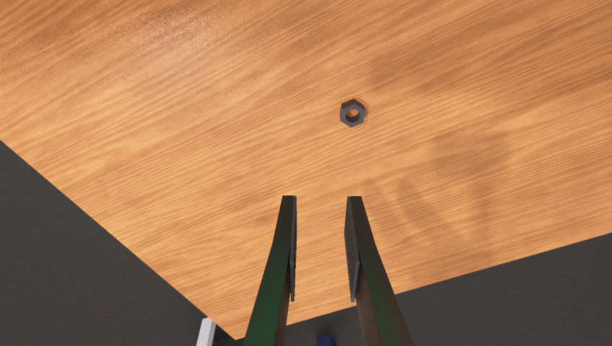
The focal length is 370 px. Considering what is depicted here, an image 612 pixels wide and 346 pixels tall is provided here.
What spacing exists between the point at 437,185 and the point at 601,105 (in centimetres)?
12.3

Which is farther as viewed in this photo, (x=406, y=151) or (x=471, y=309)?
(x=471, y=309)

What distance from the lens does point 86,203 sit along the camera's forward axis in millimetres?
311

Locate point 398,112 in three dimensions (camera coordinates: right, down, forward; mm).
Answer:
(65, -43, 261)

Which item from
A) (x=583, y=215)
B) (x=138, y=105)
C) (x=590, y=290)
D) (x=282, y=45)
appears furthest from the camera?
(x=590, y=290)

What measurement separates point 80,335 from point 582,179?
2029mm

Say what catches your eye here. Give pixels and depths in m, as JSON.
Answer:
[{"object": "nut", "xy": [353, 119], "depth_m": 0.260}]

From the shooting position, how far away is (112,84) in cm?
24.8

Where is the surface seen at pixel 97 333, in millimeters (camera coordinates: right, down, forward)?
(-959, 737, 1688)

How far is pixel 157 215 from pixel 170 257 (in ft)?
0.183

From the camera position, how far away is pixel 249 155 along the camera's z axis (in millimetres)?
283

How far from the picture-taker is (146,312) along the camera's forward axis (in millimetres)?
1590

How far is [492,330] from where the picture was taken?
169.0 centimetres

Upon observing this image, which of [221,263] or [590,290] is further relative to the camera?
[590,290]

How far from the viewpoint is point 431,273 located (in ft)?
1.213

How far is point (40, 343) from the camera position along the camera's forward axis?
1.738m

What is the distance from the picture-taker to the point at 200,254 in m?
0.351

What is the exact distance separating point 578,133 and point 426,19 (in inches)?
5.98
